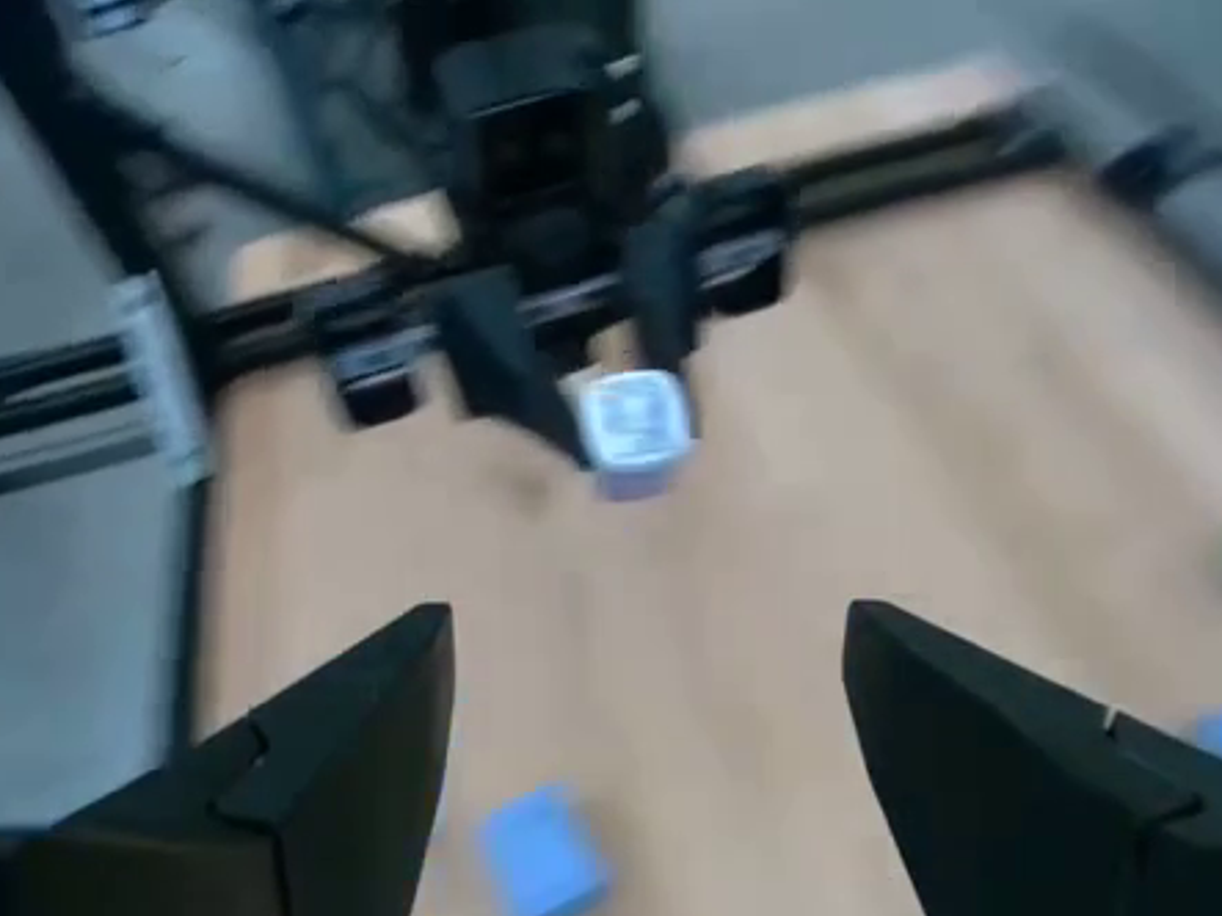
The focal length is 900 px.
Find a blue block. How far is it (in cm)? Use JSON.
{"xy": [544, 864], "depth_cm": 42.0}
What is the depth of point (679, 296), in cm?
30.7
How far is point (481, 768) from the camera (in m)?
0.485
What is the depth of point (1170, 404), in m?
0.571
